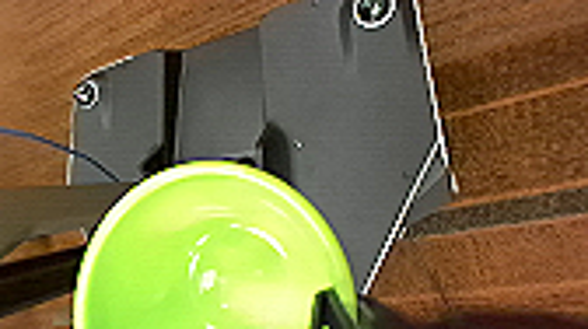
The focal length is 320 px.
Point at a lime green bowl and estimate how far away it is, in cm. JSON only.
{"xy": [215, 253], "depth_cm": 15.7}
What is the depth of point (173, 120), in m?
0.563
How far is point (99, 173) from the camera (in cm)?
57.7
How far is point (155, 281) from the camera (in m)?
0.147
